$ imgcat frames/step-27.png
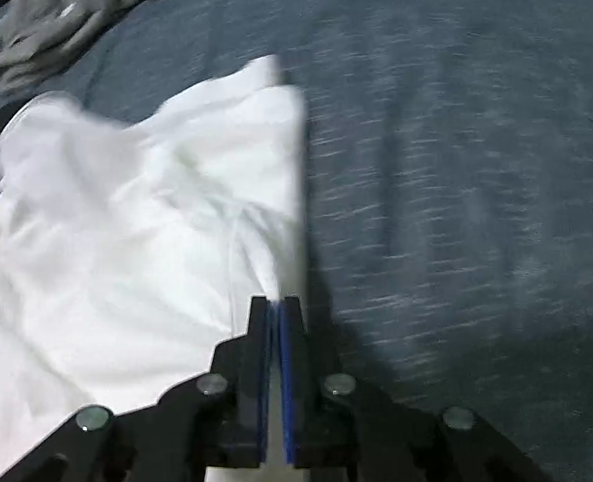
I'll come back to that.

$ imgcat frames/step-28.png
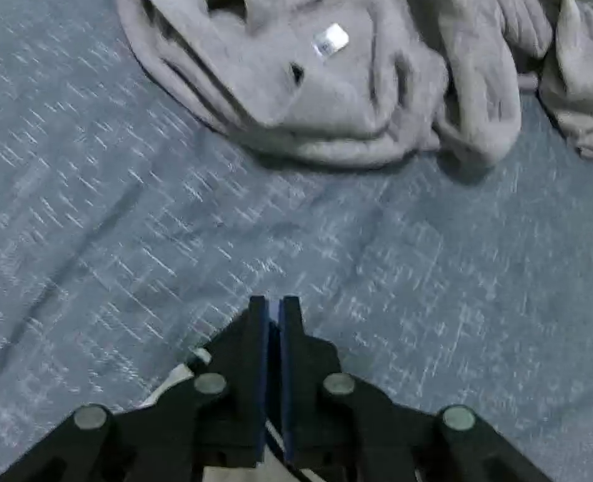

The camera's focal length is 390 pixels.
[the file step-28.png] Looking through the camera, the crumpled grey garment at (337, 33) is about 207 millimetres away.
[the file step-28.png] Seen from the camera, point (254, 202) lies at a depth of 188 millimetres.
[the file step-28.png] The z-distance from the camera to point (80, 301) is 145 millimetres.
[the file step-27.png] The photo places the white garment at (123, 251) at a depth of 157 millimetres.
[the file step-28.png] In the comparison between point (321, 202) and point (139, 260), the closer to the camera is point (139, 260).
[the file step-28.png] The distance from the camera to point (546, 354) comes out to 224 millimetres.
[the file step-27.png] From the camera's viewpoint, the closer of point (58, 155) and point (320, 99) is point (58, 155).
